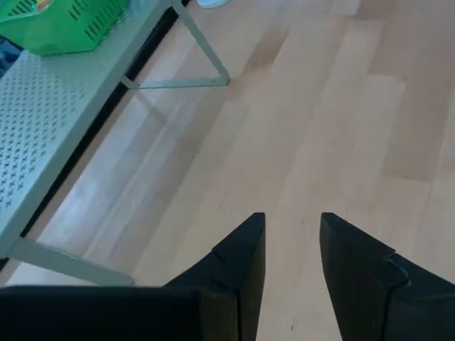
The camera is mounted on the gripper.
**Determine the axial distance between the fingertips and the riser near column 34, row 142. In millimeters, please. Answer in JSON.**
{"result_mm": 174}

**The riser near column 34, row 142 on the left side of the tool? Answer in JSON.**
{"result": true}

